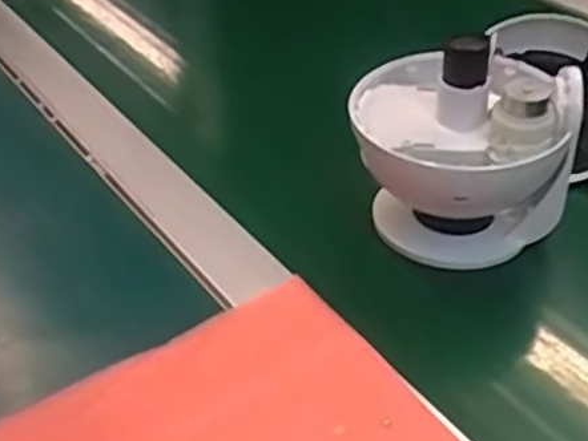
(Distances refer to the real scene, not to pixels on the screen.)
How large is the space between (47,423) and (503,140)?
9.97 inches

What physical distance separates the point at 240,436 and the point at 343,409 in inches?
1.80

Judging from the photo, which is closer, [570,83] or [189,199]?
[570,83]

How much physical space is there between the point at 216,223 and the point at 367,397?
57.3cm

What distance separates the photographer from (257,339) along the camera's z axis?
0.380 meters

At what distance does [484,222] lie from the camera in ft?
1.508

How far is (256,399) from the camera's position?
0.356m

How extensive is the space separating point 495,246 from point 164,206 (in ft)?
1.612

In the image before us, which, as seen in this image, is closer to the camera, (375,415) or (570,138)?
(375,415)

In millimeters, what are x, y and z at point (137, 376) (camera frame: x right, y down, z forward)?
(-70, 71, 370)

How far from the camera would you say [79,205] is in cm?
52.1

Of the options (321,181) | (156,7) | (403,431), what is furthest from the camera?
(321,181)

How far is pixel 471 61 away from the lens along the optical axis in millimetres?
410

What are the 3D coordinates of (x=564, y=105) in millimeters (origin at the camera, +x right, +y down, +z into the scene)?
(138, -59, 409)

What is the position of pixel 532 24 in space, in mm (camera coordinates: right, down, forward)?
(160, -131, 540)

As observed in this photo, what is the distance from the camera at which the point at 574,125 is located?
0.412 meters

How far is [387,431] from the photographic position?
1.122 feet

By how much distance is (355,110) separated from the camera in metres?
0.447

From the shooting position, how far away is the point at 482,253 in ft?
1.500

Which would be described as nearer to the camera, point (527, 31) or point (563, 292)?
point (527, 31)

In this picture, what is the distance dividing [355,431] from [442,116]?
179mm

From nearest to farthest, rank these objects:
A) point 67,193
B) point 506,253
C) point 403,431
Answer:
point 403,431
point 506,253
point 67,193

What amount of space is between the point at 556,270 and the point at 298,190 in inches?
36.71
